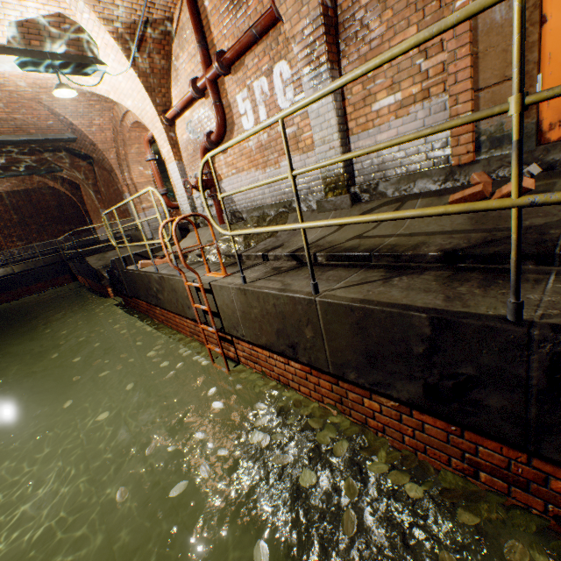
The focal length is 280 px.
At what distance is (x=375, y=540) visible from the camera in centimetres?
291

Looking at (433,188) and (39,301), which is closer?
(433,188)

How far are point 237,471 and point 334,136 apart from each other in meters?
6.37

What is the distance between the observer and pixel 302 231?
2.11 metres

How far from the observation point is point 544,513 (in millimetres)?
1545

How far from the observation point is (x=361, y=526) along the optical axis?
9.89ft

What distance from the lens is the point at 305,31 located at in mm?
3598

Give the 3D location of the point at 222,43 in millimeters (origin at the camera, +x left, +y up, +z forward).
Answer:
(1037, 4220, 4992)

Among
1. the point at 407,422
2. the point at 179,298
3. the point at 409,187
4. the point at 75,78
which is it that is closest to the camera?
the point at 407,422

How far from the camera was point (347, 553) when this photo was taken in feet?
11.5

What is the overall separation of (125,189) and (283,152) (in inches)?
344

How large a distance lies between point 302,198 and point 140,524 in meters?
7.45

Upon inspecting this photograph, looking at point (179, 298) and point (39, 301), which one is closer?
point (179, 298)

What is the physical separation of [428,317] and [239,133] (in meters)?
5.25

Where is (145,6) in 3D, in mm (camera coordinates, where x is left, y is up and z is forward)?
(2442, 4940, 5059)

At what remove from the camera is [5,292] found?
14352 millimetres

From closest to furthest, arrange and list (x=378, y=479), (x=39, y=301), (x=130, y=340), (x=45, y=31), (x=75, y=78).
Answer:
(x=378, y=479) < (x=45, y=31) < (x=75, y=78) < (x=130, y=340) < (x=39, y=301)

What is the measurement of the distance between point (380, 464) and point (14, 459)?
12474mm

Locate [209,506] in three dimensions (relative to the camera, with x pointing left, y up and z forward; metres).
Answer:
(1.43, -4.53, 5.63)

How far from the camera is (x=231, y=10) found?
4.60m

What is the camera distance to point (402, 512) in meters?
2.43

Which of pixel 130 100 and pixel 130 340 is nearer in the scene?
pixel 130 100

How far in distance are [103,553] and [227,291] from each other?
21.9 feet
